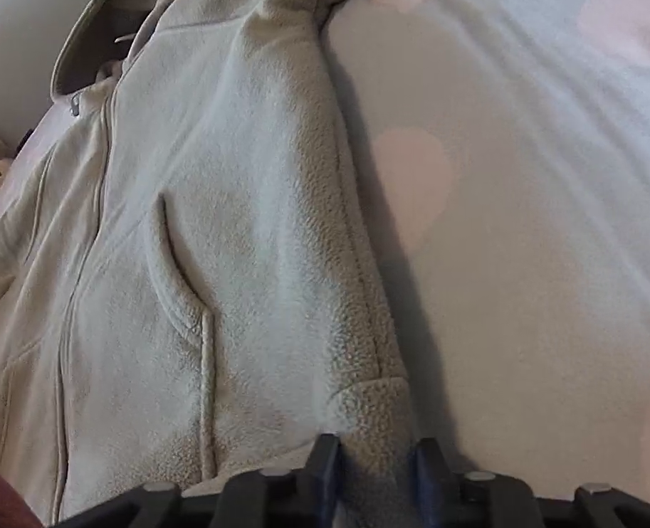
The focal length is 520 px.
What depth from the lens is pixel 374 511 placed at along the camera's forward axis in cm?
12.3

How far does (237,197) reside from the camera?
0.895 ft

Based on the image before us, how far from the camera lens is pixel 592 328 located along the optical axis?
0.145 m

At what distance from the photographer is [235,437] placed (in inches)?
8.03

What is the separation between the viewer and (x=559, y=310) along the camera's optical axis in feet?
0.507

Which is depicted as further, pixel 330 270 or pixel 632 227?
pixel 330 270

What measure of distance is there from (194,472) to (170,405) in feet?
0.130

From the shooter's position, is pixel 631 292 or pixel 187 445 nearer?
pixel 631 292

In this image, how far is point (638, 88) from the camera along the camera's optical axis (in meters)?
0.170

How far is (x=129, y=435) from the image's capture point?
257 mm

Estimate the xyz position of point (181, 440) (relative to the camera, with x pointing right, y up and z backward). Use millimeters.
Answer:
(-65, -76, -224)

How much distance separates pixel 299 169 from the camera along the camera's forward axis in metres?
0.227

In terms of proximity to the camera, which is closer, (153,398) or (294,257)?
(294,257)

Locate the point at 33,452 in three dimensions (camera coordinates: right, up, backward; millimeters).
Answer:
(-222, -131, -341)

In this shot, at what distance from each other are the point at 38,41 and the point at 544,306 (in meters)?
2.214

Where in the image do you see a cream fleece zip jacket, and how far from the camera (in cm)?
(190, 244), 28.8 cm

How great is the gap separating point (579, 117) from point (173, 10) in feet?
1.469

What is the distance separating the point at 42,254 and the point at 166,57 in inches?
8.77
